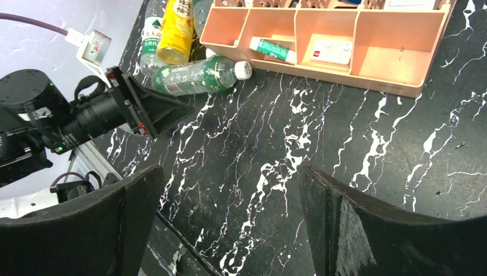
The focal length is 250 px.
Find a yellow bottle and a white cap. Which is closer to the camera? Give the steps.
Yellow bottle: pixel (173, 52), depth ≈ 51.1 cm
White cap: pixel (242, 65), depth ≈ 41.6 cm
Comparison: 41.6 < 51.1
Closer: white cap
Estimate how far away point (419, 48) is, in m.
0.315
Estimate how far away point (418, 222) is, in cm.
6.2
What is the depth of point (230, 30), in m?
0.438
